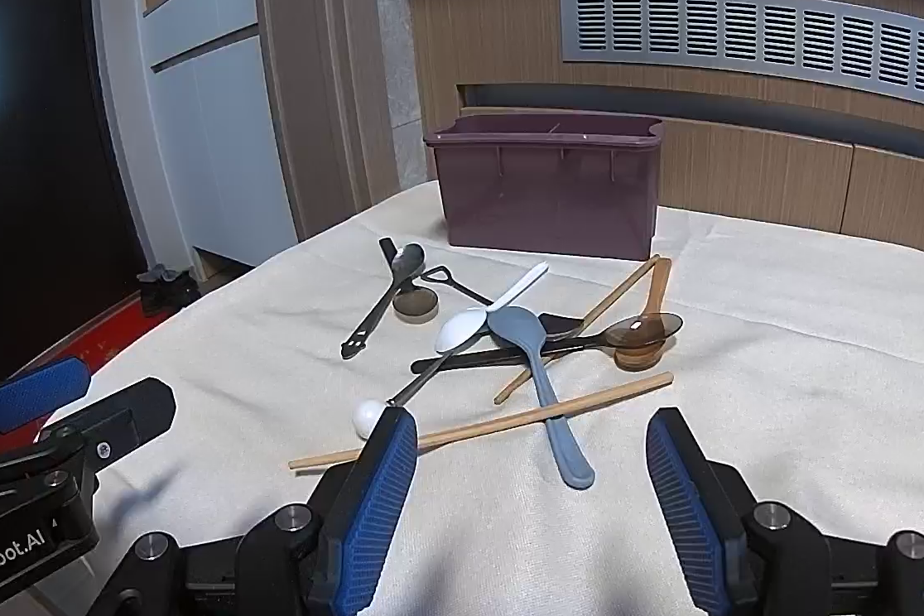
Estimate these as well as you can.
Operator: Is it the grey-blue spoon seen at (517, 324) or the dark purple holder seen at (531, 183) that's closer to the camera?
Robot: grey-blue spoon
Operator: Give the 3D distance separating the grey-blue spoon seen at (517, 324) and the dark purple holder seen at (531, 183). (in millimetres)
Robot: 136
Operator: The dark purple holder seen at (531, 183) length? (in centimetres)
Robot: 17.9
